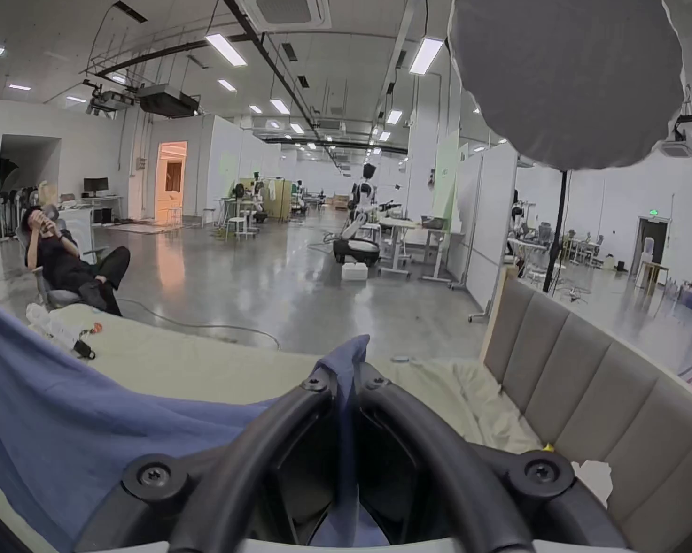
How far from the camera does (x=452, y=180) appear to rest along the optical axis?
129.12 inches

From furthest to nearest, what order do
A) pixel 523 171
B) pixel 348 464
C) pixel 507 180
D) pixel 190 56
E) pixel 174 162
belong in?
pixel 523 171, pixel 174 162, pixel 190 56, pixel 507 180, pixel 348 464

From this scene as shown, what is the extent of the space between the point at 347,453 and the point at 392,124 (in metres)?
7.559

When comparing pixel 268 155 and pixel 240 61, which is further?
pixel 268 155

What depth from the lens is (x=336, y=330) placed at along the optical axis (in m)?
2.156

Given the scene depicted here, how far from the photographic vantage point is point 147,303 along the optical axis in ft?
7.022

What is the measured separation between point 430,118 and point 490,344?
5.694 meters

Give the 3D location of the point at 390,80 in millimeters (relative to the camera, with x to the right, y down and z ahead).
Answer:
(1064, -4728, 5241)

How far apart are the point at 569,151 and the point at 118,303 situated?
3.362 m

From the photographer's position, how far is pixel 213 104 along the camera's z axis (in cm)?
580.8

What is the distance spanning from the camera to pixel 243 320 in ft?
7.030

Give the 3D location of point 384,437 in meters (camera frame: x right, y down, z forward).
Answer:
(0.012, 0.051, 0.074)

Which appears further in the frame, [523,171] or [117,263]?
[523,171]

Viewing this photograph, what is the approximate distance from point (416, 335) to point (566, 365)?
1678 millimetres

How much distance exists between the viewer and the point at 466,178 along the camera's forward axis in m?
3.327

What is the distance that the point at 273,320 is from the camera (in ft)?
7.223

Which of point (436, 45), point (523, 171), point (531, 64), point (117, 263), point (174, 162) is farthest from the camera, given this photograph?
point (523, 171)

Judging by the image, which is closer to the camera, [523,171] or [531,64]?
[531,64]

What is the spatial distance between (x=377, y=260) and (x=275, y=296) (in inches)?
75.51

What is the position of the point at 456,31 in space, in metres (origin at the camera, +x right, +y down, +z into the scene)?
(0.348, -0.757, 0.541)

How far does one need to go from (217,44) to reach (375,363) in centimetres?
480.1

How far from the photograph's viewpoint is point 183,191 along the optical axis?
19.734 ft

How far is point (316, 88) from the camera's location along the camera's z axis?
21.184 feet
